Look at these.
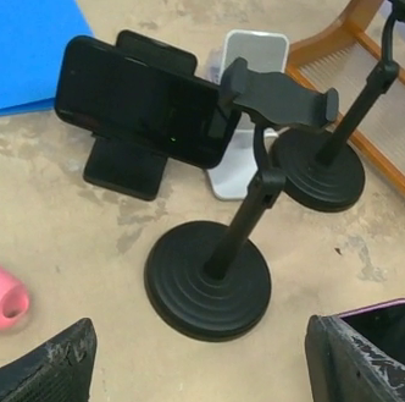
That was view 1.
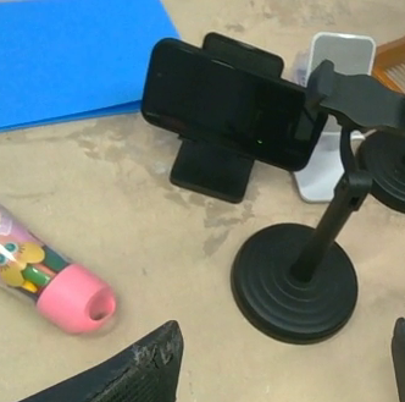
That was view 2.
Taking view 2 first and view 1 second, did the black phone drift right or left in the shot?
Left
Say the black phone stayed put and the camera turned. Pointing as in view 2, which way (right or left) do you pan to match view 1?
Right
